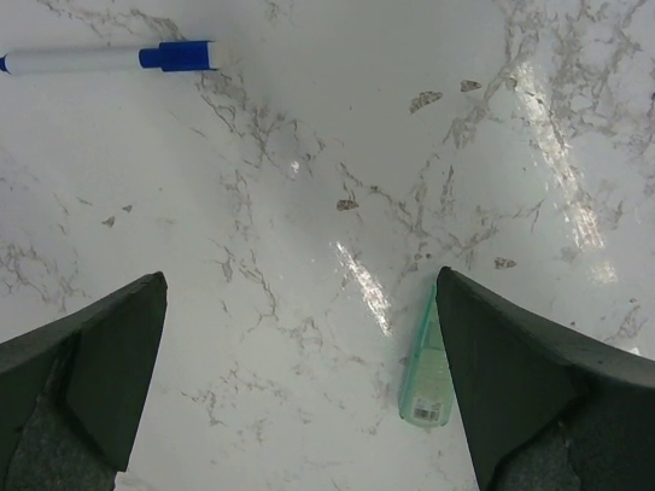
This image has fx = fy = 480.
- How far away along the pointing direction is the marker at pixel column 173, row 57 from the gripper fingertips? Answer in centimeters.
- approx. 11.2 centimeters
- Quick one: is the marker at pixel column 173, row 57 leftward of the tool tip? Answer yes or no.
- yes
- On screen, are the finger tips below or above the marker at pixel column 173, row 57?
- below
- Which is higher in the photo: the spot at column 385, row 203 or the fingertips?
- the spot at column 385, row 203
